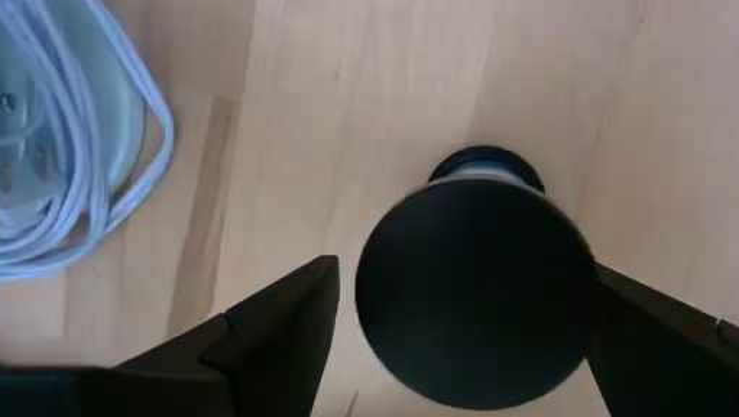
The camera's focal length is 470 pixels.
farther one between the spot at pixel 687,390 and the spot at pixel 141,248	spot at pixel 141,248
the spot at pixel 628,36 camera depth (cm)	16
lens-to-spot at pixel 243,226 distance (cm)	21
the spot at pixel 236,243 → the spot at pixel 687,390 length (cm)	18
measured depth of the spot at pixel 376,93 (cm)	18
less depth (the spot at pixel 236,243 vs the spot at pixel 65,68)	spot at pixel 65,68
